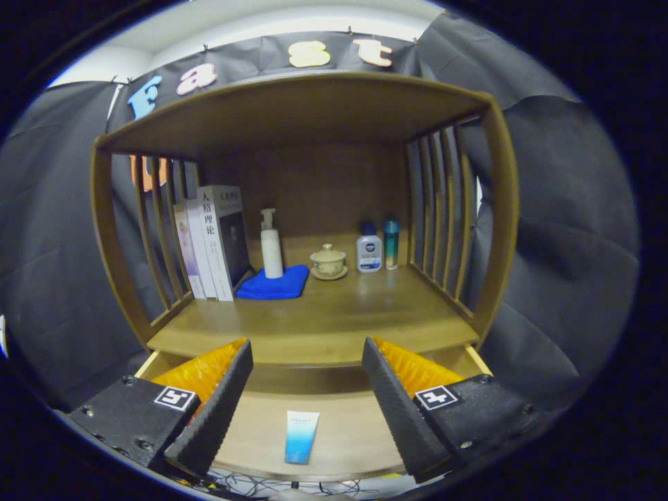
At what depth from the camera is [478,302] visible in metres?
0.267

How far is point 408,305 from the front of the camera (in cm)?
37.7

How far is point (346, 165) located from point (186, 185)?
373 millimetres

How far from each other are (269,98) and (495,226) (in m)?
0.332

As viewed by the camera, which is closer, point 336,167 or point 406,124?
point 406,124

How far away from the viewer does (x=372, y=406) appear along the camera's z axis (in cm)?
25.8

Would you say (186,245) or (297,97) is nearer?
(297,97)

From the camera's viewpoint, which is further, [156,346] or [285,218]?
[285,218]

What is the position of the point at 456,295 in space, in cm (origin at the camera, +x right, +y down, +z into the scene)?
(21.2, 8.6, 33.6)

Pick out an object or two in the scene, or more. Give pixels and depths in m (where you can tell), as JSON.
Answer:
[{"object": "white pump bottle", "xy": [271, 248], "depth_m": 0.496}, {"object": "small white bottle", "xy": [369, 248], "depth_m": 0.520}, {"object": "small blue-and-white tube", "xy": [301, 435]}, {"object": "wooden drawer", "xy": [346, 435]}, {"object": "saucer", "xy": [325, 277], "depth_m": 0.501}, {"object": "blue cloth", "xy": [275, 284], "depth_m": 0.451}]

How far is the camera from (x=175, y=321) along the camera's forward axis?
1.041 feet

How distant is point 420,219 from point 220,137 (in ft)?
1.503

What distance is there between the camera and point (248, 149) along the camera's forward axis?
1.440 ft

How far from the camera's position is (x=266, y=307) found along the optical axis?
388mm

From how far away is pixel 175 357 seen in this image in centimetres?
25.3

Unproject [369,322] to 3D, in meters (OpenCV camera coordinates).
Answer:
(0.057, 0.129, 0.335)

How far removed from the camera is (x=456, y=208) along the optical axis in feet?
1.123

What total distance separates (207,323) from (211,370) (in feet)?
0.935
